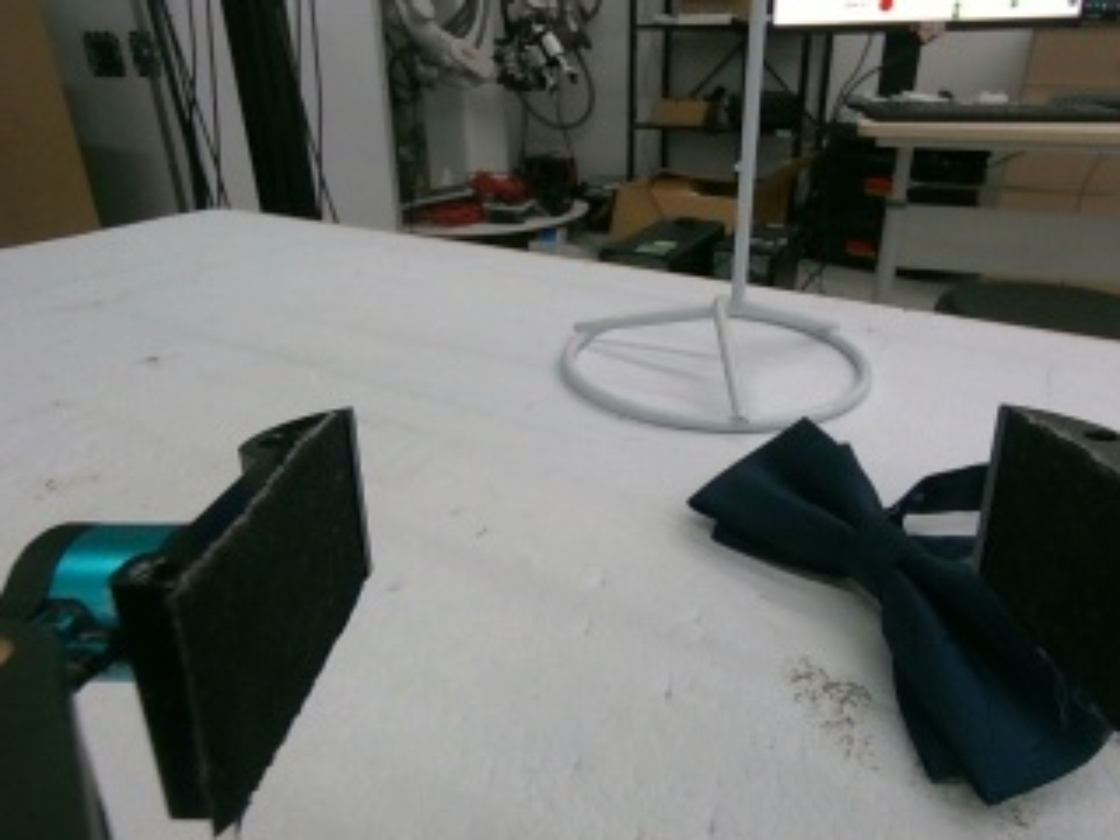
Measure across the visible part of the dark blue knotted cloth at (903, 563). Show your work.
True span: about 11.2 cm
Opposite edges: (786, 432), (1080, 760)
Span in the image = sqrt((1080 - 786)^2 + (760 - 432)^2) = 440 px
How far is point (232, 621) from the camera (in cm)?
6.8
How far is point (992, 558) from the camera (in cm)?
10.3
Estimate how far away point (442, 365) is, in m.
0.34
